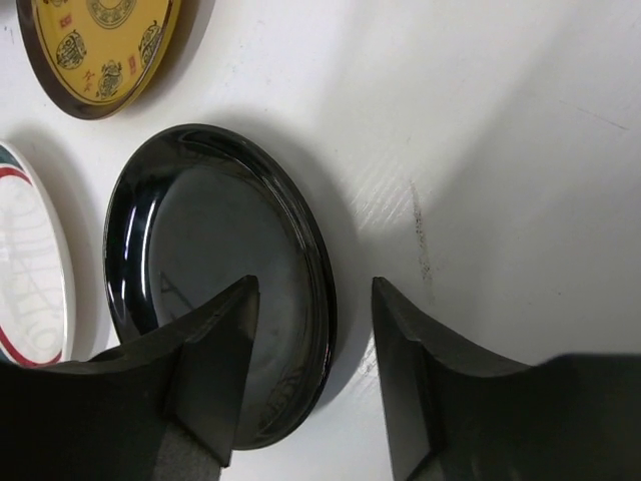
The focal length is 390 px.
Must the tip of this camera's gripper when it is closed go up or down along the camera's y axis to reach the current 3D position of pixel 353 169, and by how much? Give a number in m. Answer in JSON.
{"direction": "up", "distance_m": 0.045}

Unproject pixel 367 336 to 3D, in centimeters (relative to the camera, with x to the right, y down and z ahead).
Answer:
(1.5, 3.9, 15.5)

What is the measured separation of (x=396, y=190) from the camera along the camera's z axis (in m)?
0.14

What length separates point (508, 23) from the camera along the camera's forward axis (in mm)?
117

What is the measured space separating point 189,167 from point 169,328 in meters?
0.11

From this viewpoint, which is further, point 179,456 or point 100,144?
point 100,144

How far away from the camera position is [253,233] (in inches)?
6.82

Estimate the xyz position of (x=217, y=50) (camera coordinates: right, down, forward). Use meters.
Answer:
(-0.051, -0.086, 0.179)

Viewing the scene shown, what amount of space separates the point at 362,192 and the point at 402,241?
0.02m

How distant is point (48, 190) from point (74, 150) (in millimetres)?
46

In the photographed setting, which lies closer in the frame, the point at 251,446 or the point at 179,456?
the point at 179,456

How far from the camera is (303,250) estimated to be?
14.8 centimetres

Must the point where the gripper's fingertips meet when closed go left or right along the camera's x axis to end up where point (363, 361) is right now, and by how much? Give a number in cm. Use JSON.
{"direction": "right", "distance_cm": 1.9}

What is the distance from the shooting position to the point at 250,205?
0.17 meters

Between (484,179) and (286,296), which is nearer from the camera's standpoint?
(484,179)

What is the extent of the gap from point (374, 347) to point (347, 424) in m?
0.04

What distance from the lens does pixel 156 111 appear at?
0.673ft

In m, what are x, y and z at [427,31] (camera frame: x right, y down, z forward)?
(0.033, -0.068, 0.130)

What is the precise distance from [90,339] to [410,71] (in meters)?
0.26

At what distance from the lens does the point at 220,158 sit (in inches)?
6.60

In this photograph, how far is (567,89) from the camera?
11.2 centimetres

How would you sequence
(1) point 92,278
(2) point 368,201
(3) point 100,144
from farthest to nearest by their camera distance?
(1) point 92,278 > (3) point 100,144 > (2) point 368,201

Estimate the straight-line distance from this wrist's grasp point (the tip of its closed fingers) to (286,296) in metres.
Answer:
0.02

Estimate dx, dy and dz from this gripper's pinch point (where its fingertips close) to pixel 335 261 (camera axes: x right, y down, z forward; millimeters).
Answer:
(8, -10, 9)

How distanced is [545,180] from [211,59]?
0.494 ft

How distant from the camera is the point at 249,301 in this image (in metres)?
0.13

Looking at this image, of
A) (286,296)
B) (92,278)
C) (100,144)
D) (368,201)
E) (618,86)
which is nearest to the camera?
(618,86)
